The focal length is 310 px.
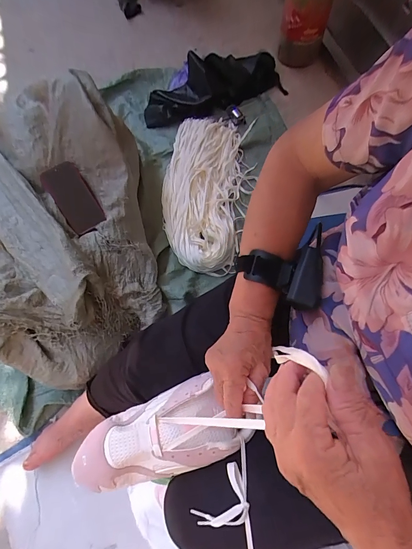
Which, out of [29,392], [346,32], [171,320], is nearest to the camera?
[171,320]

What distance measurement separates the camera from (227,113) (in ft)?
3.522

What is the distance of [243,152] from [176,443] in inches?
35.21

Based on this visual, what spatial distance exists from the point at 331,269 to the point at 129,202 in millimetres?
547

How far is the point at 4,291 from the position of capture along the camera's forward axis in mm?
632

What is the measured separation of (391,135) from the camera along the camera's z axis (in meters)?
0.242

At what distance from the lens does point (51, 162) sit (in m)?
0.759

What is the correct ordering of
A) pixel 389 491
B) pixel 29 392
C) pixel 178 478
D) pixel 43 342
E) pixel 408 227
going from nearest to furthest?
pixel 389 491, pixel 408 227, pixel 178 478, pixel 43 342, pixel 29 392

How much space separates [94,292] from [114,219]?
0.192 metres

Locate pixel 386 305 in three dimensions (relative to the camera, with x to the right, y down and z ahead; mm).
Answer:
(143, 24, 244)

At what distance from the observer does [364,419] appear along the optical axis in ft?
0.643

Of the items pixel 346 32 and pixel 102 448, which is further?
pixel 346 32

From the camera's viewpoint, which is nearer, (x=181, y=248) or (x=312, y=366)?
(x=312, y=366)

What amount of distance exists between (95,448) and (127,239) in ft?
1.633

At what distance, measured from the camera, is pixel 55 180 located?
2.344 feet

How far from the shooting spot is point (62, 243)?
0.635m

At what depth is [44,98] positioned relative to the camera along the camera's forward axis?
76.0 cm

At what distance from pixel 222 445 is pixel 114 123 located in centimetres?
76.2

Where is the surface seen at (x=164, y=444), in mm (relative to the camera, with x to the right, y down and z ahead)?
(-50, 203, 369)

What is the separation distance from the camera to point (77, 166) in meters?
0.749

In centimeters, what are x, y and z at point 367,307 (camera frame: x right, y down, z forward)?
(13.4, 2.8, 25.6)

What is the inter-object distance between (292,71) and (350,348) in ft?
3.694

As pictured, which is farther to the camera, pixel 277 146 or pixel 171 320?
pixel 171 320
